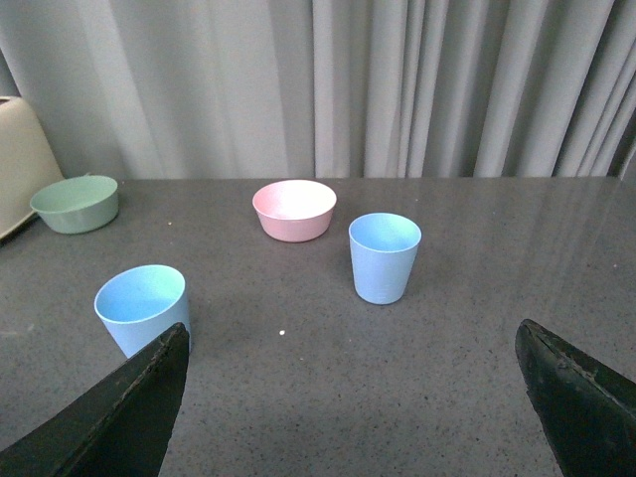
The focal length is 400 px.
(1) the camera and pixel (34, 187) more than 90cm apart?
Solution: No
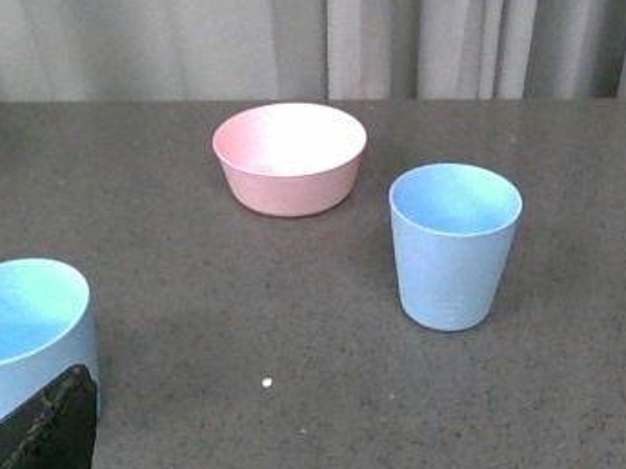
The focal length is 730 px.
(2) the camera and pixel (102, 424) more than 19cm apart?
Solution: Yes
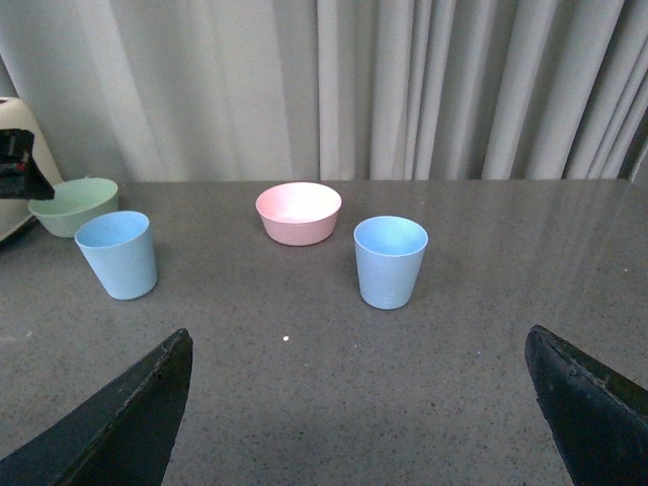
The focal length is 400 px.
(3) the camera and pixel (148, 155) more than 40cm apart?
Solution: Yes
